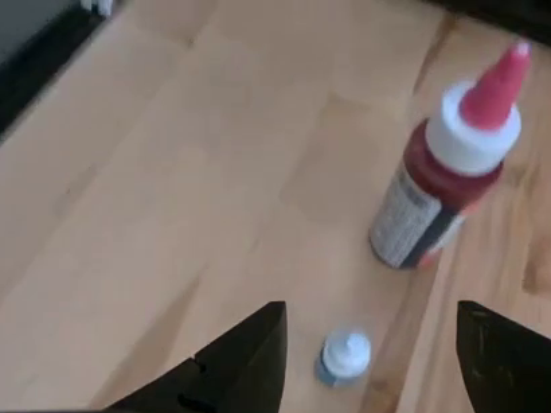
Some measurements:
Operator: To get my fingers lined up with the pink-capped red bottle seen at column 449, row 175, which way and how far do I move sideways?
a: 2.7 cm right b: 2.7 cm left
Robot: a
Operator: in gripper-cam coordinates, is the pink-capped red bottle seen at column 449, row 175 an up move or a down move?
a: down b: up
Robot: b
Operator: How far does the arm still need to advance before the fingertips are even with the pink-capped red bottle seen at column 449, row 175?
a: 4.6 cm b: 2.1 cm
Robot: a
